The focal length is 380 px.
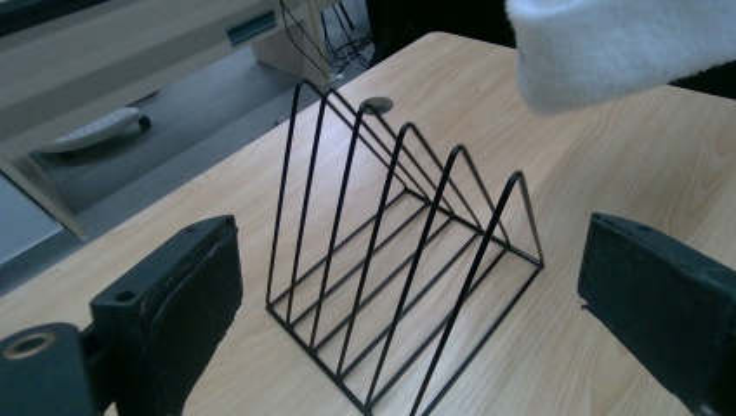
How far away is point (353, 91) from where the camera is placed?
1.891ft

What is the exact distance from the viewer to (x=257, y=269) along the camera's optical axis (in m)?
0.37

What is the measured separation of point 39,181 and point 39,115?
0.31 meters

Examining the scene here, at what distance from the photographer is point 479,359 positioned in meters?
0.28

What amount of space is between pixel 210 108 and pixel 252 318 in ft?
5.42

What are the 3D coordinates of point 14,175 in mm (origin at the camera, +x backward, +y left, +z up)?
(-1077, 1018, 94)

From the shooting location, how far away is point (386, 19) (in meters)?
1.43

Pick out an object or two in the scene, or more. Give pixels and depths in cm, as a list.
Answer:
- rack (400, 260): 35.5 cm

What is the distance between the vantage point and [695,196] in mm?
364

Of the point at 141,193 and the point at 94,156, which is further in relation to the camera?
the point at 94,156

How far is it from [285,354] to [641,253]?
0.930 ft

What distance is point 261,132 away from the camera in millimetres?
1572

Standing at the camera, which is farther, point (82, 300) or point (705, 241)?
point (82, 300)

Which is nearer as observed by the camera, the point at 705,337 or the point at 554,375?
the point at 705,337

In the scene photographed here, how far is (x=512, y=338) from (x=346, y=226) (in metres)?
0.19

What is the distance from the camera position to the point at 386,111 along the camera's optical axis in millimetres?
527

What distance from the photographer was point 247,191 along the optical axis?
1.465ft

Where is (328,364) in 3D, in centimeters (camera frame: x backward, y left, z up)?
(-29.6, 3.1, -12.3)
